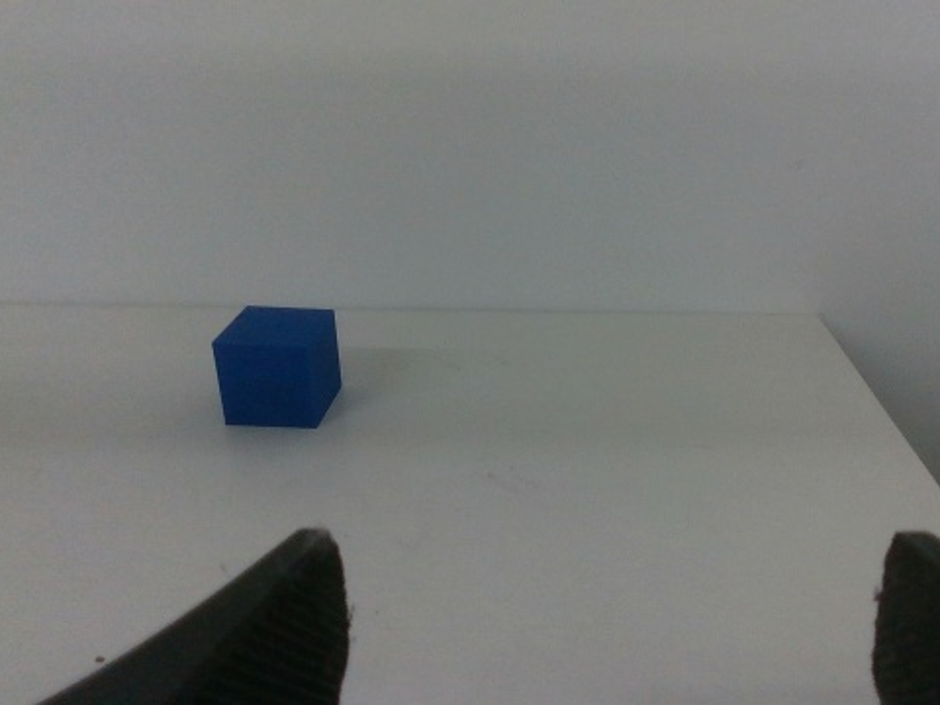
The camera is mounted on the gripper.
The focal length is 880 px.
Looking at the blue cube, how wide is it?
1. 653 millimetres
2. 312 millimetres
3. 149 millimetres
4. 71 millimetres
Answer: 4. 71 millimetres
